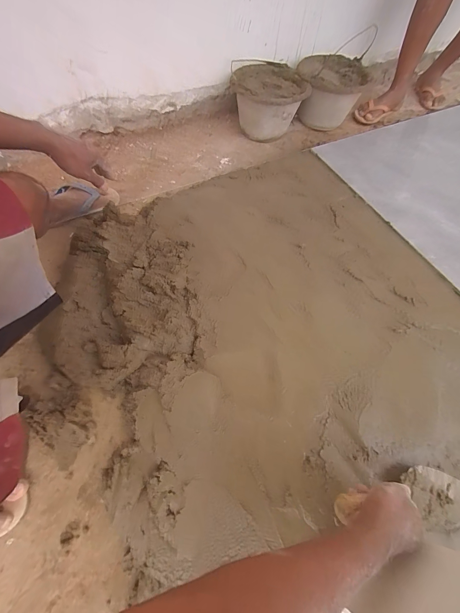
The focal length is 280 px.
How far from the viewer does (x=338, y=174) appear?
0.874 m

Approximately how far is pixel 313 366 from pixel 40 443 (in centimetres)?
55.0

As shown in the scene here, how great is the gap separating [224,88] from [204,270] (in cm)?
72.6

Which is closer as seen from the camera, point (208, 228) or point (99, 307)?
point (99, 307)

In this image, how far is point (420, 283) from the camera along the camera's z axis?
2.297 ft

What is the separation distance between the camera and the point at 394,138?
986mm

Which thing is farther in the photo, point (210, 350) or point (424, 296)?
point (424, 296)

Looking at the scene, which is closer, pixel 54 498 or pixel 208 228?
pixel 54 498

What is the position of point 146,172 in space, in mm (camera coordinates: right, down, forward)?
(-283, -455, 918)

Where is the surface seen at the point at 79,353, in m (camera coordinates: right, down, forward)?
(-0.302, 0.091, 0.553)

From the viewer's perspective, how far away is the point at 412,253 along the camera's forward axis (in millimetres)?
741

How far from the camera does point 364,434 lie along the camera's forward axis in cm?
54.7

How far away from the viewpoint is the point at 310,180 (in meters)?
0.861

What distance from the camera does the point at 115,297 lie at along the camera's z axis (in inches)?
23.84

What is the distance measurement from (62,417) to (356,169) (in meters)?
1.028

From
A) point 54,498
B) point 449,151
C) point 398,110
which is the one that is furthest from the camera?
point 398,110

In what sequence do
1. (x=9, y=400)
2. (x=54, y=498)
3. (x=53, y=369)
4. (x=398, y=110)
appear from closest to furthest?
(x=9, y=400) < (x=54, y=498) < (x=53, y=369) < (x=398, y=110)

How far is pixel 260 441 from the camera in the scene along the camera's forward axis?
526mm

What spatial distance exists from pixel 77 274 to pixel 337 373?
59.4 centimetres

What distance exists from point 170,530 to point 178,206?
0.715 meters

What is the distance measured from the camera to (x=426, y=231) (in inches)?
31.04

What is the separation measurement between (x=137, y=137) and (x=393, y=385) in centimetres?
106.7

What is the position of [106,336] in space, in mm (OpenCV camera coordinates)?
(-266, 61, 592)
